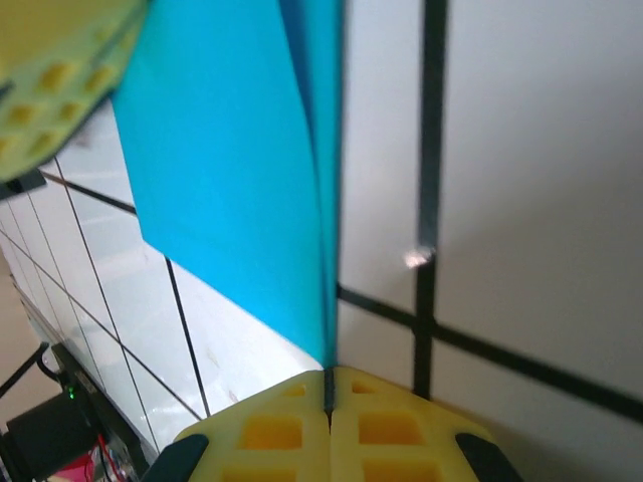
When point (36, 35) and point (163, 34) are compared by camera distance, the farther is point (163, 34).
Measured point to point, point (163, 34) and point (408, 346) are 0.089 m apart.
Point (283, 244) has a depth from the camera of 0.090 m.
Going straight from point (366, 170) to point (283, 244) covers 0.031 m.
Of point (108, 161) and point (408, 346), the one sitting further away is point (108, 161).
